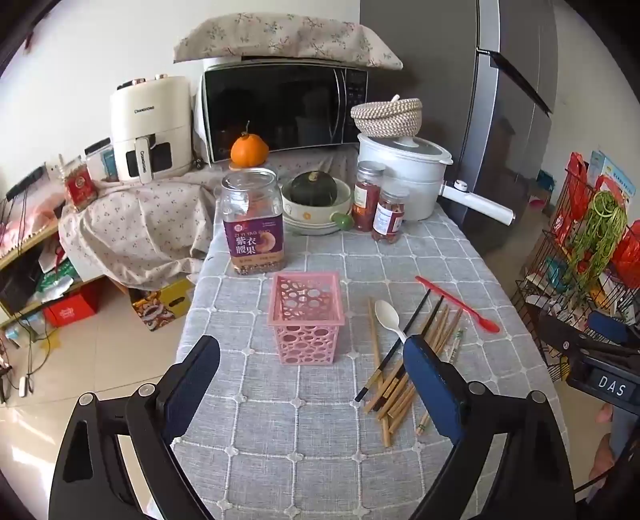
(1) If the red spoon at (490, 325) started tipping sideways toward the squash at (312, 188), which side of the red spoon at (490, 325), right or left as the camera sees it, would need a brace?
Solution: left
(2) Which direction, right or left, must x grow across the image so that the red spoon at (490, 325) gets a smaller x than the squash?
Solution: left
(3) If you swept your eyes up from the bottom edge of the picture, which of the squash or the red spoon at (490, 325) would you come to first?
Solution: the red spoon
